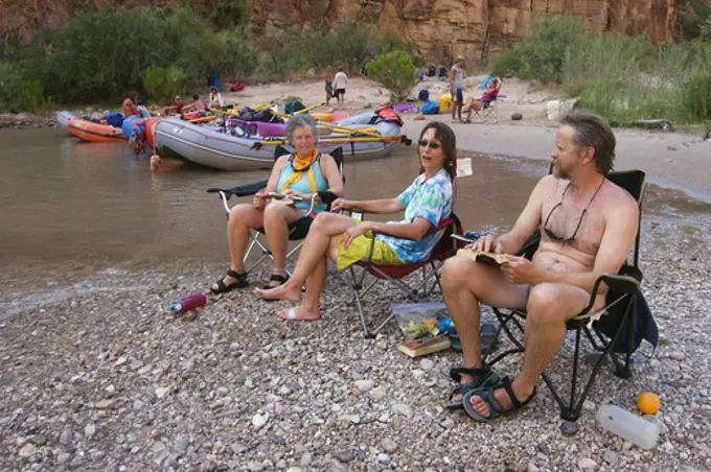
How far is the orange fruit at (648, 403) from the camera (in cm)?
268.4
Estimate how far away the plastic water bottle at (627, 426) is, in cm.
252.7
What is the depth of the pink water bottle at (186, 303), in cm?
391.0
